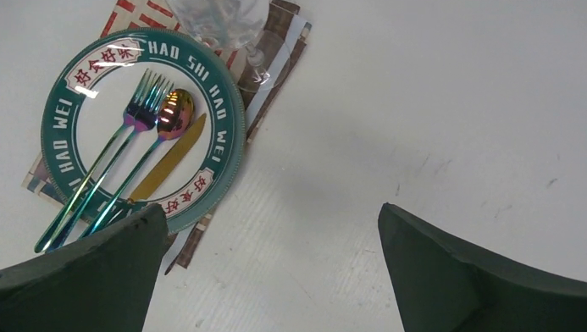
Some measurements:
Operator: need distance the spot at (493,300) to the spot at (172,164)
(Unit: centimeters)
Robot: 33.5
Operator: Find a gold knife and give the pixel. Write none for anything that's not in the picture.
Robot: (170,159)
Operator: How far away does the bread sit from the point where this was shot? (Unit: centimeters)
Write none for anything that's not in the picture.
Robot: none
Operator: Tell me how far into the scene the spot at (490,294) sits, measured from the camera. (Unit: centimeters)
Robot: 7.5
